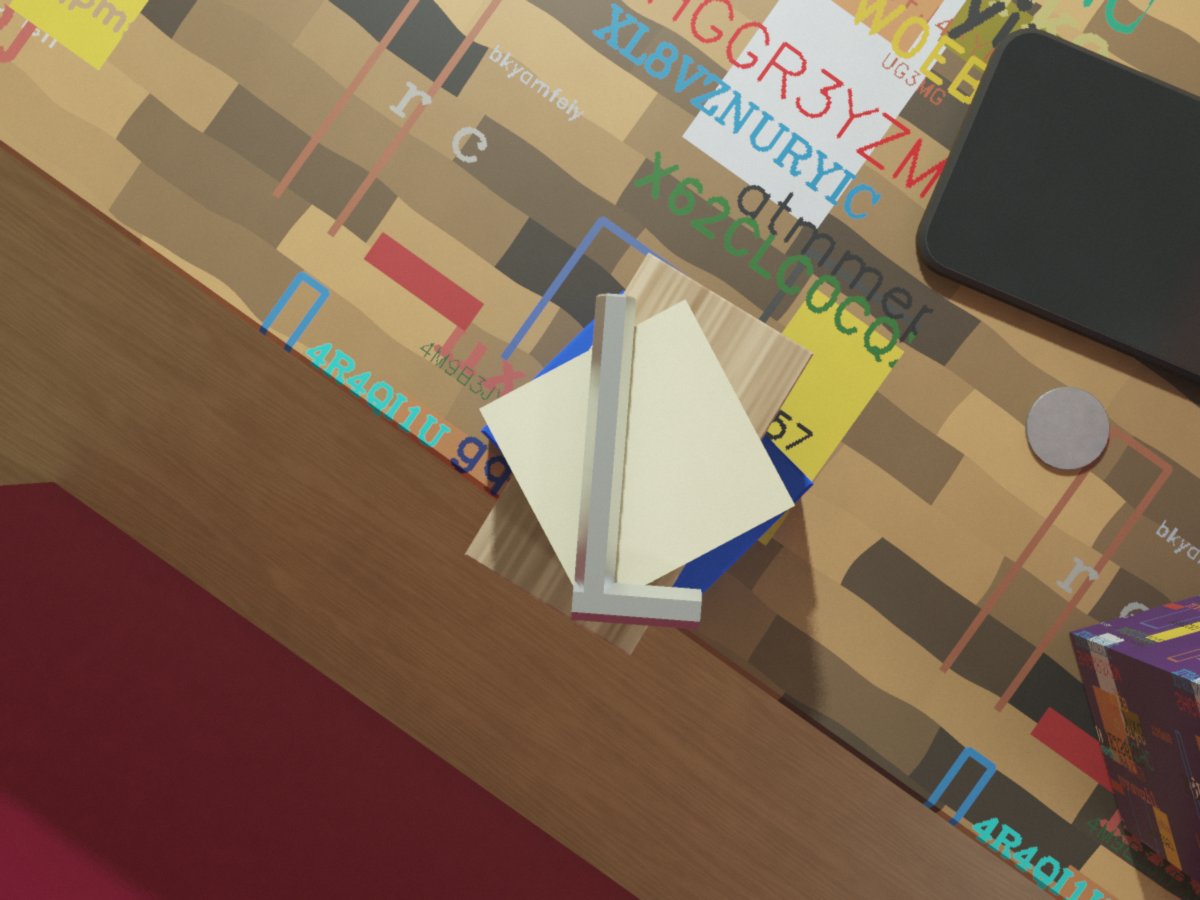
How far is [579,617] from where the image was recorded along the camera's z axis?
302 mm

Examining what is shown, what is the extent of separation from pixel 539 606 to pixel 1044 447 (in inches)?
38.49

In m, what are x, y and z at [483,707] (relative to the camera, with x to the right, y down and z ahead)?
(-0.110, 0.244, 1.382)

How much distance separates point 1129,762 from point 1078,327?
0.126 meters

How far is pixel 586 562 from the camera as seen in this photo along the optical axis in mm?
300

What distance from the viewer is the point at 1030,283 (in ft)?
1.404

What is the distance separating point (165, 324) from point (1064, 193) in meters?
1.100

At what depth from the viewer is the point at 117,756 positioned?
2.946 ft

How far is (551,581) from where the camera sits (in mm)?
357

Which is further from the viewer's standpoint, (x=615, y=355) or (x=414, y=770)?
(x=414, y=770)

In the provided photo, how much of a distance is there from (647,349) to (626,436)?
19mm

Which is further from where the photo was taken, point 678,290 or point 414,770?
point 414,770

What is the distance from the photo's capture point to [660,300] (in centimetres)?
35.6

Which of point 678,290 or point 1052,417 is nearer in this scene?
point 678,290

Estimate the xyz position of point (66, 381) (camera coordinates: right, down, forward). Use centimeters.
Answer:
(-50.5, -6.5, 138.1)

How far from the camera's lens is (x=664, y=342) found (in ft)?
1.008

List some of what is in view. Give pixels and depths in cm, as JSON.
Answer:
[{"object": "hex key", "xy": [607, 489], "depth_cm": 30.0}, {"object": "cube", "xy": [669, 452], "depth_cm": 30.7}]

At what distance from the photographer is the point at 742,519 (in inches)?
12.10
